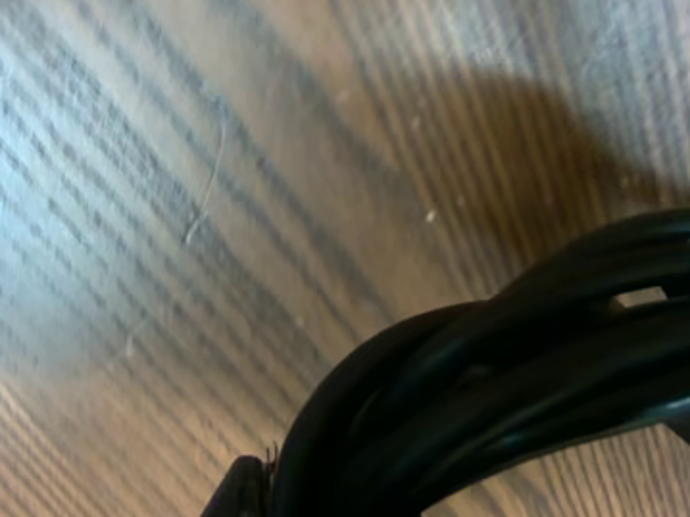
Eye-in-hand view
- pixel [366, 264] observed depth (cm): 14.6
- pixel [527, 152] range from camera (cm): 13.4
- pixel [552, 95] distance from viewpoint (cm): 12.8
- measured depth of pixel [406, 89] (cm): 12.9
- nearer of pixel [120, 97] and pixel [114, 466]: pixel [120, 97]
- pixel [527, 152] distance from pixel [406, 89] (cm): 2.9
